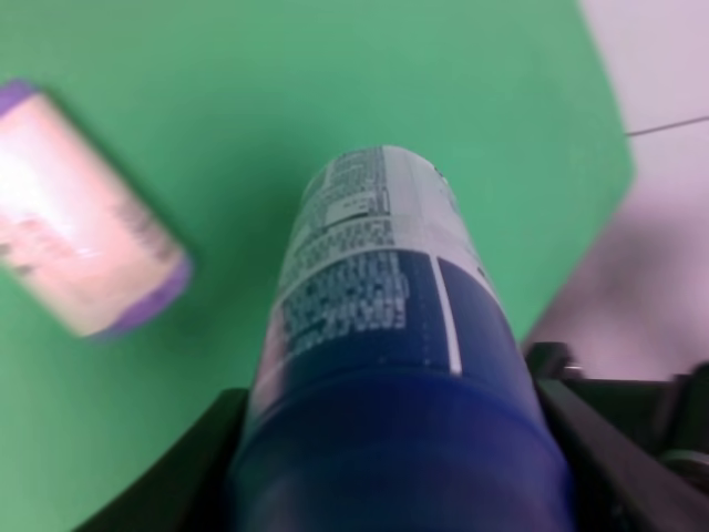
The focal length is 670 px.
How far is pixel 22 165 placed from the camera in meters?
0.284

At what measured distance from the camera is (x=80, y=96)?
1.158 ft

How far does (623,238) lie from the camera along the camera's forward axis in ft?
2.294

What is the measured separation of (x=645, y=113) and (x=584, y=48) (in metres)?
0.086

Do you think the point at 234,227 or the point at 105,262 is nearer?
the point at 105,262

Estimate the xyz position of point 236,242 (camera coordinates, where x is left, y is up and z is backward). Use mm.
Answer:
(69, 12, -396)

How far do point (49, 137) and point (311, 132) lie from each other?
166mm

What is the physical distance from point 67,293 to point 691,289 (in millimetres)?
627

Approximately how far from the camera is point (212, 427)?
0.098 metres

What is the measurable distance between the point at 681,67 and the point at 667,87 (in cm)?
2.2

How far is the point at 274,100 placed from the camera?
1.314ft

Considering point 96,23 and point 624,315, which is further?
point 624,315

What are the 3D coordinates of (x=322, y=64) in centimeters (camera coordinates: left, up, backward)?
(1.9, 12.2, -41.8)

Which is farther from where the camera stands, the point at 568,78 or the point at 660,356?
the point at 660,356

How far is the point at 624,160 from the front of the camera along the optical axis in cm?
61.8

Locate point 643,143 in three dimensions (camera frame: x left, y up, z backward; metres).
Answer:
(-0.264, 0.108, -0.620)

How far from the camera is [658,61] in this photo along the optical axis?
564mm

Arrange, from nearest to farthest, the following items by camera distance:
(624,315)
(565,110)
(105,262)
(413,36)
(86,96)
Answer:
1. (105,262)
2. (86,96)
3. (413,36)
4. (565,110)
5. (624,315)

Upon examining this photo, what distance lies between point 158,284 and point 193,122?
4.40 inches

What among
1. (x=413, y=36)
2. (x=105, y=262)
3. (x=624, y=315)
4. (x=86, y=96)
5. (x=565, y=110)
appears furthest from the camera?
(x=624, y=315)

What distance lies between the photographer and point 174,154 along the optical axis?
14.81 inches

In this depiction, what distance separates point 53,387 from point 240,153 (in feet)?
0.528

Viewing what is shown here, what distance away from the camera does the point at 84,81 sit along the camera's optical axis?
35.6 cm
